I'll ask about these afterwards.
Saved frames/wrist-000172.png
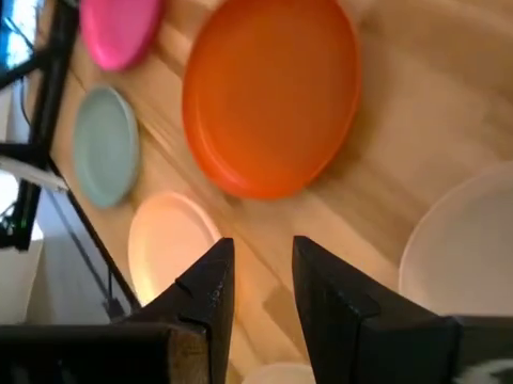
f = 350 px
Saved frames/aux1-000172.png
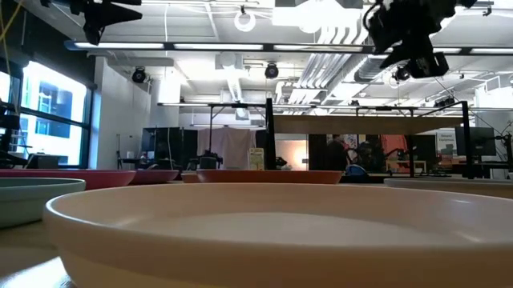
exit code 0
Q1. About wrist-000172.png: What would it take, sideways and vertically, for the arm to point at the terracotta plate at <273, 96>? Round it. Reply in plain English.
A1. Translate 1 in to the right and 1 in up.

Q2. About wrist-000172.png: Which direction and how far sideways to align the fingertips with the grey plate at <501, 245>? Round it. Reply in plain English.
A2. Roughly 7 in to the right.

